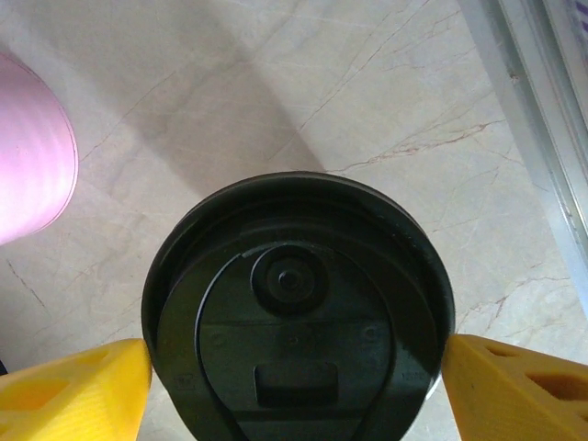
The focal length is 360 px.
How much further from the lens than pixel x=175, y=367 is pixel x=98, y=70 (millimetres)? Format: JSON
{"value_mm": 96}
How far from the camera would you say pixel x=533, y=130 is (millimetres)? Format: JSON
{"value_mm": 200}
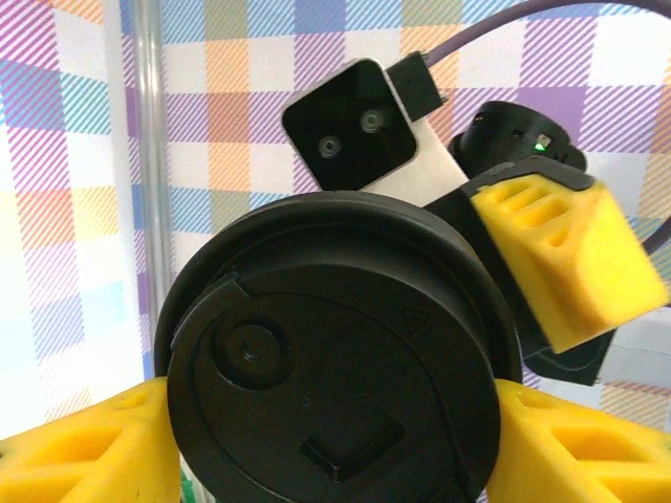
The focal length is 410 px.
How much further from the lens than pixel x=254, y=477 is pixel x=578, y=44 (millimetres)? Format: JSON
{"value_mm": 480}
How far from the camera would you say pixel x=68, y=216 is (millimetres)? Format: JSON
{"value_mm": 665}
